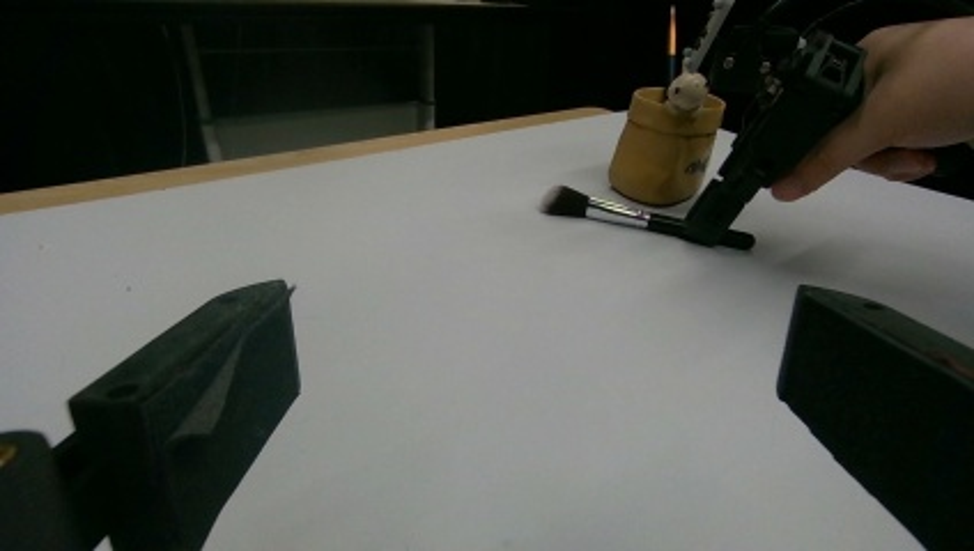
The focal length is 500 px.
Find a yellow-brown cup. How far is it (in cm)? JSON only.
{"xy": [667, 143], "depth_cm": 38.1}
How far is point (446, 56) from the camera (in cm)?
192.9
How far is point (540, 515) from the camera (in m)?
0.175
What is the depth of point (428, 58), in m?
1.782
